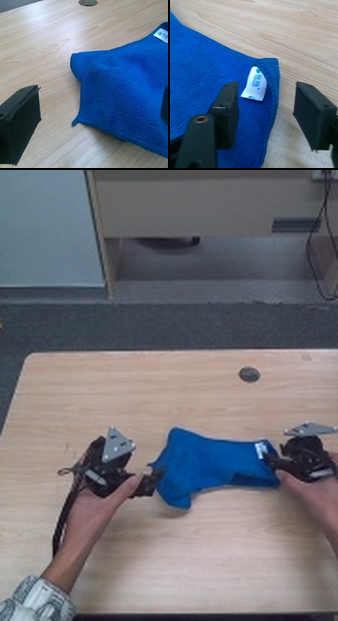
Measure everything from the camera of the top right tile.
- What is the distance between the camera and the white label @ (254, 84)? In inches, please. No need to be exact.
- 5 in
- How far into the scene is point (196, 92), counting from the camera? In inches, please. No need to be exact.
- 5 in
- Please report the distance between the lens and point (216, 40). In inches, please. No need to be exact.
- 7 in
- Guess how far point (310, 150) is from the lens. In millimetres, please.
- 112 mm
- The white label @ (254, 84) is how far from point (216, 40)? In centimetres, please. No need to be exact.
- 8 cm
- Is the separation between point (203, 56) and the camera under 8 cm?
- Nope
